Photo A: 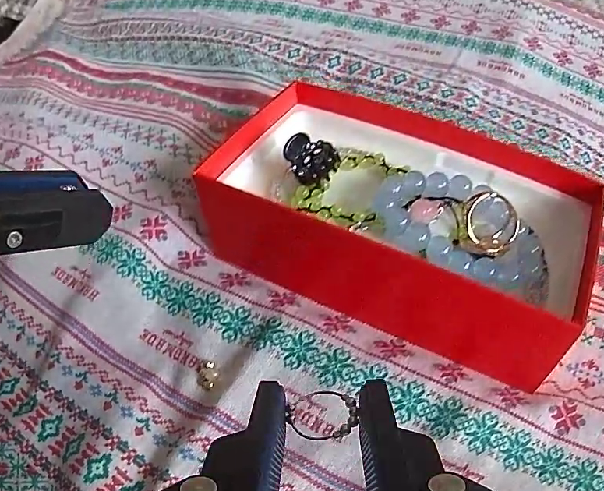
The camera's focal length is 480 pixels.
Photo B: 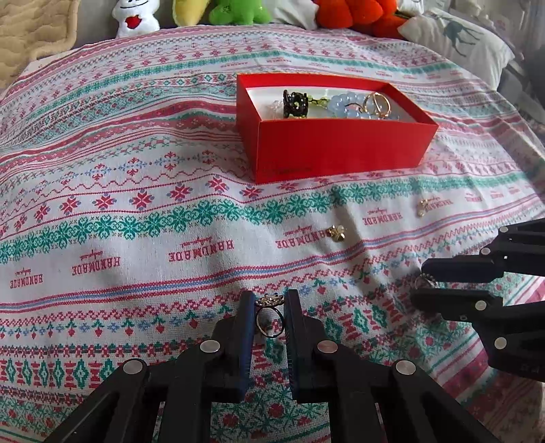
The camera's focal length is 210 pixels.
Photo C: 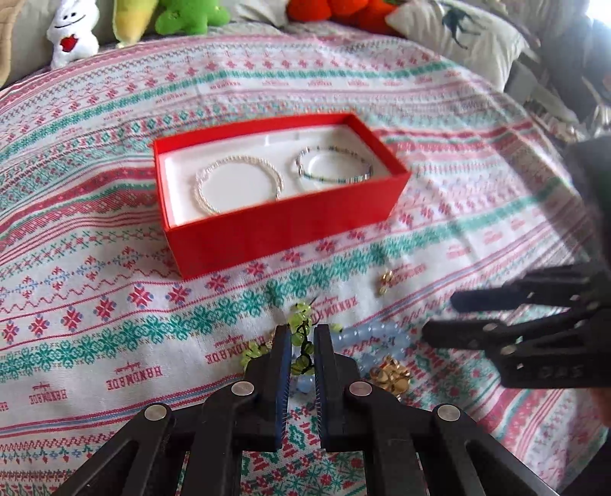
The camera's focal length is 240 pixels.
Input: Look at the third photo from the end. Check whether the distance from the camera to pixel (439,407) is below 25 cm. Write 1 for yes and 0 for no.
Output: 1
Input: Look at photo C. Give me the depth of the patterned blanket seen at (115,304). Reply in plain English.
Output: I'd estimate 16 cm.
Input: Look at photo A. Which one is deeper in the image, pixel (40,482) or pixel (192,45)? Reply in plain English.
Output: I'd go with pixel (192,45).
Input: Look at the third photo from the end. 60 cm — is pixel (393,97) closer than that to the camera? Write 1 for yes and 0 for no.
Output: 1
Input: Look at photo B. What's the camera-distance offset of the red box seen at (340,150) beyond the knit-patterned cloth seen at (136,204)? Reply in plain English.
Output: Something like 4 cm.
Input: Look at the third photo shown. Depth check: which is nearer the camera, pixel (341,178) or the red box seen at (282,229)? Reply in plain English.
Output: Should be the red box seen at (282,229).
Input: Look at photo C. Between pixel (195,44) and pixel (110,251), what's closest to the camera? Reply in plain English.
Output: Pixel (110,251).
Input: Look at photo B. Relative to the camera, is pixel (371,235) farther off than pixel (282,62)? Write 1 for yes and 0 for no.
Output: 0
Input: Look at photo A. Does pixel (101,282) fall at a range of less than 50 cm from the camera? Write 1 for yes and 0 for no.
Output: 1
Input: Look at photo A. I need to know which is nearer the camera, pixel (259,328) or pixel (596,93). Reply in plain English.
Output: The closer one is pixel (259,328).
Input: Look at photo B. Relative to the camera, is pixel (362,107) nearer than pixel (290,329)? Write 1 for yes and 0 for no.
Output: 0
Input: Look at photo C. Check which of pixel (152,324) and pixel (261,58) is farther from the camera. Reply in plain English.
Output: Pixel (261,58) is the more distant one.
